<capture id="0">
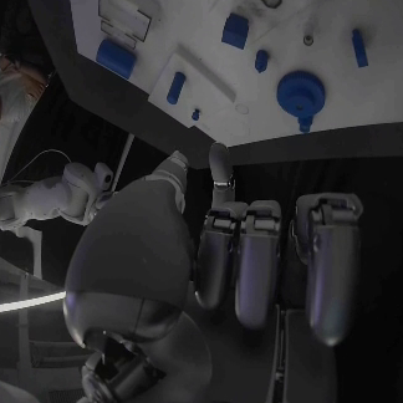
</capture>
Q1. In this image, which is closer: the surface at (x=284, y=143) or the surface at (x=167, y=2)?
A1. surface at (x=167, y=2)

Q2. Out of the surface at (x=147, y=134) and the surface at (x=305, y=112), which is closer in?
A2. surface at (x=305, y=112)

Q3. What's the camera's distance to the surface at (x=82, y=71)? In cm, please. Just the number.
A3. 29.0

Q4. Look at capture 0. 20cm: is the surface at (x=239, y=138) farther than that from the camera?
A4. yes

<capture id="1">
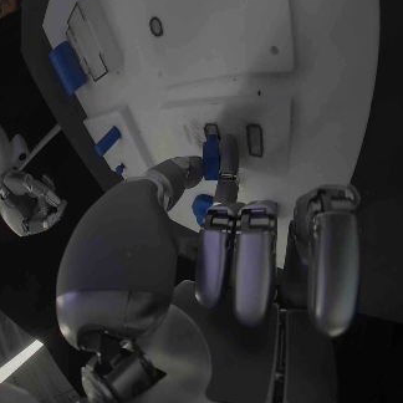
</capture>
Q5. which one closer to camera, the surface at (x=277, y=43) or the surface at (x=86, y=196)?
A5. surface at (x=277, y=43)

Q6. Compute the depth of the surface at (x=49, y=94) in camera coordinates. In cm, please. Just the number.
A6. 33.3

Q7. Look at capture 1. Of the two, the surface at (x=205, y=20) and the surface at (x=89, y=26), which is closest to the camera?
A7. surface at (x=205, y=20)

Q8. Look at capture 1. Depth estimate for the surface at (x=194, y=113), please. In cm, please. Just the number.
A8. 13.6

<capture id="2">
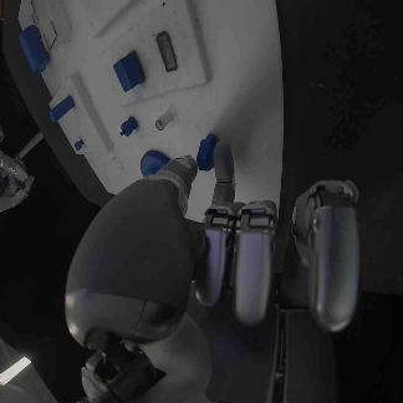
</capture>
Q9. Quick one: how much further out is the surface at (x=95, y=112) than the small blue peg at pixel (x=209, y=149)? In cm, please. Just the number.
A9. 6.3

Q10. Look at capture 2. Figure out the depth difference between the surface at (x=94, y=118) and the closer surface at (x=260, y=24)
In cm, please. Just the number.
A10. 12.8

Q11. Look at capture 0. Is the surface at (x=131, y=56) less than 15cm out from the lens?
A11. no

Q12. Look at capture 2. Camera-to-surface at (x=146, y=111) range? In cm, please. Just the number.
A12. 16.7

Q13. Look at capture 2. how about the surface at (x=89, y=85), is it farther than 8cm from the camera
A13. yes

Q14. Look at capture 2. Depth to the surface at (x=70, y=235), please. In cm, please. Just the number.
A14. 118.7

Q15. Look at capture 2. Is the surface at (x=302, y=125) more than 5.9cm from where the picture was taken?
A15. yes

